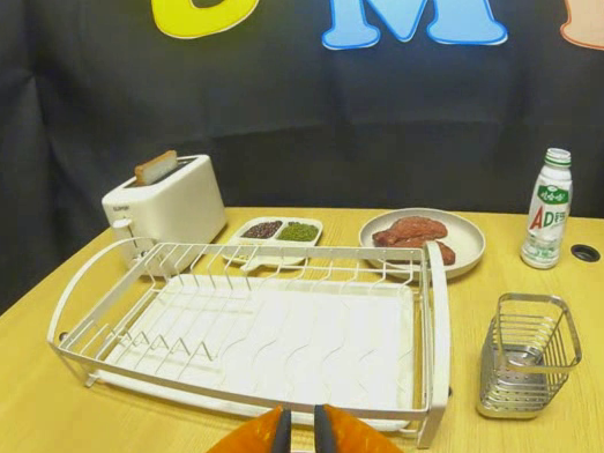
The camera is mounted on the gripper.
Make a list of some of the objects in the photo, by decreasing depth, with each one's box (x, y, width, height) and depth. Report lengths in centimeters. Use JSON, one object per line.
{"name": "brown meat", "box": [373, 216, 75, 31], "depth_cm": 60.7}
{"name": "white toaster", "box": [102, 155, 126, 120], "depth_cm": 58.7}
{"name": "white round plate", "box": [359, 208, 127, 72], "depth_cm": 56.2}
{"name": "white dish rack", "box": [47, 243, 403, 205], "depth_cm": 44.7}
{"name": "white and green bottle", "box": [521, 148, 52, 121], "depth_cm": 42.7}
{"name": "white divided tray", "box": [94, 275, 321, 142], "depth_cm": 40.5}
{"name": "metal wire basket", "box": [478, 294, 104, 124], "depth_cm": 32.8}

